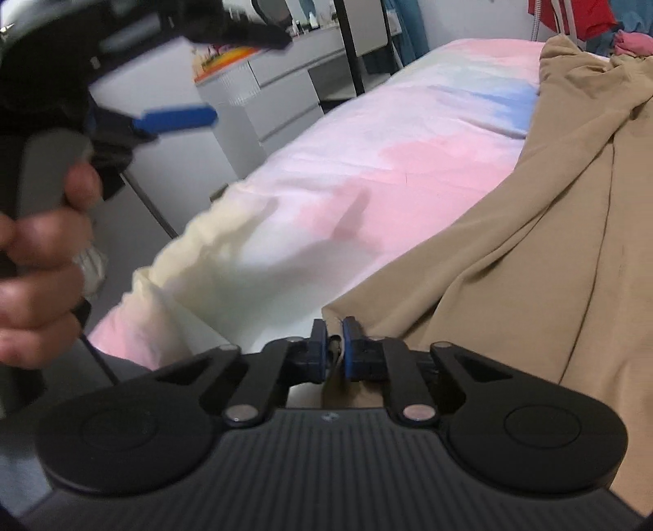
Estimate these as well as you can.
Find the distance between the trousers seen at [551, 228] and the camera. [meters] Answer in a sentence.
In camera coordinates, the trousers seen at [551, 228] have a depth of 0.163 m.
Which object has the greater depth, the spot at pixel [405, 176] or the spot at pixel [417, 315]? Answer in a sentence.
As for the spot at pixel [405, 176] and the spot at pixel [417, 315], the farther away is the spot at pixel [405, 176].
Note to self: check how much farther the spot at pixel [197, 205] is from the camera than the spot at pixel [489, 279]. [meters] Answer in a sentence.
Relative to the spot at pixel [489, 279], the spot at pixel [197, 205] is further back by 1.283 m.
